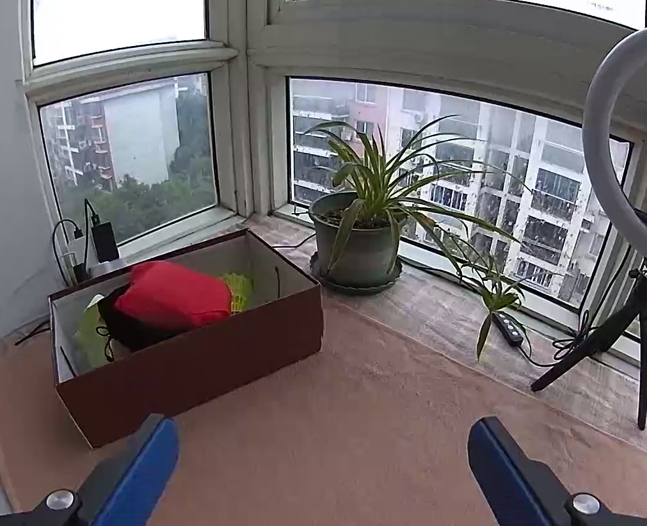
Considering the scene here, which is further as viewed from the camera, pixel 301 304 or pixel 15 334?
pixel 15 334

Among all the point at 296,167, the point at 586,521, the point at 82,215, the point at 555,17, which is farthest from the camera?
the point at 296,167

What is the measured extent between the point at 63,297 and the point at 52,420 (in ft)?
0.525

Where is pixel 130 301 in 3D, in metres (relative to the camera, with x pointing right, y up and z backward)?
(-0.187, -0.034, -0.351)

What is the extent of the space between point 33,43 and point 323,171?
2.009 ft

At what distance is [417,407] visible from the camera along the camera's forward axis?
418 mm

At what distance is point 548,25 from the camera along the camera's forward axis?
37.4 centimetres

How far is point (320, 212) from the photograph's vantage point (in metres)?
0.652

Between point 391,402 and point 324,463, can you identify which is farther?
point 391,402

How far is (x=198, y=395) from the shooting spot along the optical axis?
0.408 metres

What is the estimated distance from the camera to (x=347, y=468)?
35.0 cm

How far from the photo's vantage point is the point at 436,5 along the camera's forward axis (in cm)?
46.0

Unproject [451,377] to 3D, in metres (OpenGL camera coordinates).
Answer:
(0.160, -0.139, -0.458)

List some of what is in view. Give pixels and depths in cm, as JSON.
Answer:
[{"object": "peach towel", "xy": [384, 507], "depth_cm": 31.1}, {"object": "red cushion", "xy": [170, 295], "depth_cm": 37.2}, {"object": "potted plant", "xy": [362, 244], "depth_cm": 56.9}, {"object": "black drawstring pouch", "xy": [128, 331], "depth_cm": 36.3}, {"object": "brown cardboard box", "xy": [205, 366], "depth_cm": 39.6}]

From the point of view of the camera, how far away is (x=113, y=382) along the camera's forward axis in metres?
0.334

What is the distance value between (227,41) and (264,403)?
0.667 meters

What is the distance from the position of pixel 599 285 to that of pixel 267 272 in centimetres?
49.1

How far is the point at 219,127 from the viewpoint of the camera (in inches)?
30.71
